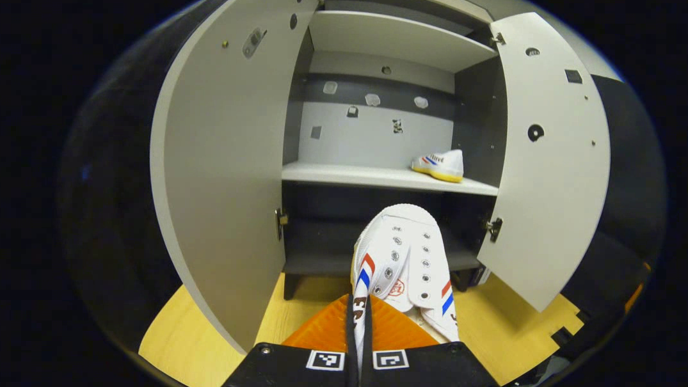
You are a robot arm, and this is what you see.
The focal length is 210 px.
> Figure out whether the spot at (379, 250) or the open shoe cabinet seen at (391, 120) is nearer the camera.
the spot at (379, 250)
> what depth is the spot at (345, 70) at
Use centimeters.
50cm
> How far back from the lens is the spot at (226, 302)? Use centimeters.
14cm
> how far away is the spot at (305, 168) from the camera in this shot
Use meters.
0.39m
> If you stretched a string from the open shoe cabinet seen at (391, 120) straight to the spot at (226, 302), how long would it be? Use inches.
24in
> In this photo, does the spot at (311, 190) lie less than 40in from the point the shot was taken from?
yep
